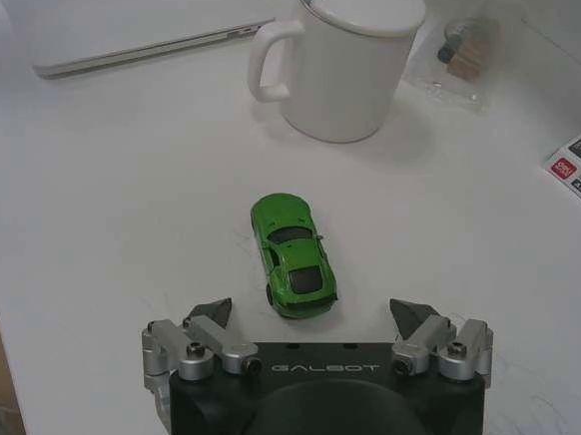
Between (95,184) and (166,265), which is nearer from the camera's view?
(166,265)

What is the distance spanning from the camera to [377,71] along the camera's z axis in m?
0.26

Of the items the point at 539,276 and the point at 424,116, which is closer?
the point at 539,276

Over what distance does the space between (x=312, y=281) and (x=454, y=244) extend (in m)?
0.12

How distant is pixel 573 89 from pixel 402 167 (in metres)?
0.25

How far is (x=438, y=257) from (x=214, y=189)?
0.16 meters

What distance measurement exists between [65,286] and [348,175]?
19.7 cm

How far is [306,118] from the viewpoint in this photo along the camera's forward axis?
0.29 meters

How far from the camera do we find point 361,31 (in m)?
0.23

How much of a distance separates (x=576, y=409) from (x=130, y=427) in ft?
0.80

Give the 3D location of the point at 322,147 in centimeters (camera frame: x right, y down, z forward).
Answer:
(2.5, -5.4, 30.2)

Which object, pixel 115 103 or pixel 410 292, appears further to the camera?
pixel 115 103

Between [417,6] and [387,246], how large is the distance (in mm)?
158

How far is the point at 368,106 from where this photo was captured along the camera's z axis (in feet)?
0.93

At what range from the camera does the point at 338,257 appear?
251mm

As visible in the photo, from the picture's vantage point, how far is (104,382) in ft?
0.63

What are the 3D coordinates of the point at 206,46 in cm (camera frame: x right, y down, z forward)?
(-7.5, -15.3, 34.7)

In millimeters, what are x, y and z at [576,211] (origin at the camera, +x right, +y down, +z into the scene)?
(228, -5, 307)

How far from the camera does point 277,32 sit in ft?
0.81

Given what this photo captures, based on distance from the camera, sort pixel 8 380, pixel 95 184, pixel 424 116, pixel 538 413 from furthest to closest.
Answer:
pixel 424 116 → pixel 95 184 → pixel 538 413 → pixel 8 380

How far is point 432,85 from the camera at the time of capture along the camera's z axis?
0.36 m

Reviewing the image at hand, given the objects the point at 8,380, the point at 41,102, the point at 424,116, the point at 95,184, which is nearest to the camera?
the point at 8,380

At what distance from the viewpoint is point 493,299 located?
0.25 meters
